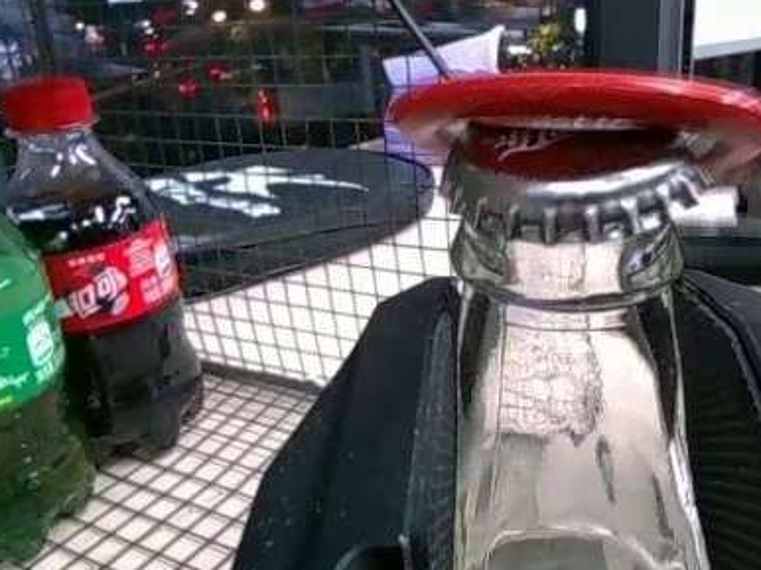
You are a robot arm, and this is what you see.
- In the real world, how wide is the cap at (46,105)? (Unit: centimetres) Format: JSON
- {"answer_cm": 2.0}
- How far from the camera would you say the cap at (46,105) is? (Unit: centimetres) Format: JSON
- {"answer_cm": 27.7}
